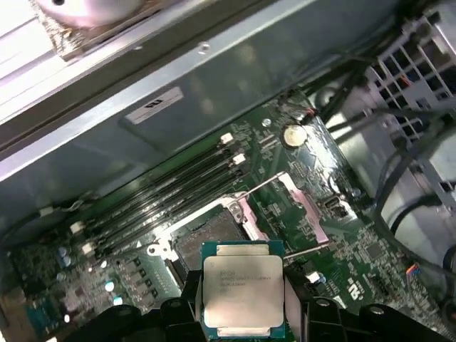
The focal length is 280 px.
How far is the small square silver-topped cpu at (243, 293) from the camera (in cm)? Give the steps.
Physical size ~ 3.8 cm
Opposite edges: (243, 255), (243, 328)
Size in pixels = 328 - 255 = 73 px
Distance from the camera = focal length * physical size / size in pixels = 280 * 3.8 / 73 = 14.6 cm
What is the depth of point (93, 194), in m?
0.25
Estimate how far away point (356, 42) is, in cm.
24.3
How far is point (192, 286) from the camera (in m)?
0.14
